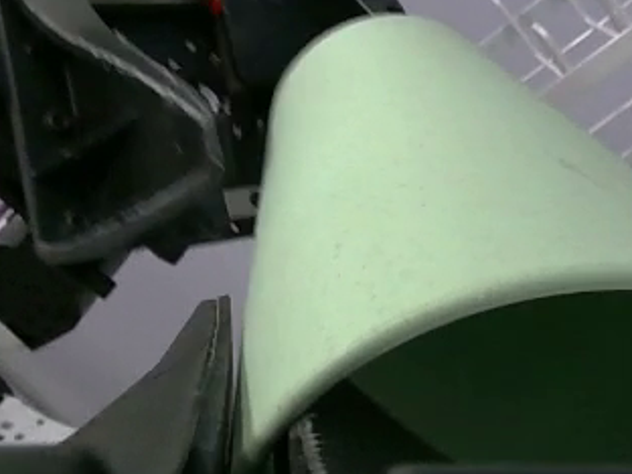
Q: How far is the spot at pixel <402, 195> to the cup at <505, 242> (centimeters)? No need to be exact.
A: 2 cm
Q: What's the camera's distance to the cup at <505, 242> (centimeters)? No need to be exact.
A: It's 9 cm away.
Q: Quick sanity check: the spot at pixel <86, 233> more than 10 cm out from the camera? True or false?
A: True
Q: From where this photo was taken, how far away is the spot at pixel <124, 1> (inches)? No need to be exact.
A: The spot at pixel <124, 1> sits about 10 in away.
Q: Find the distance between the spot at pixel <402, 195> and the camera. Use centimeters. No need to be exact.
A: The spot at pixel <402, 195> sits about 11 cm away.
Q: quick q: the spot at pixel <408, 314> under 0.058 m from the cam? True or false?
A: False
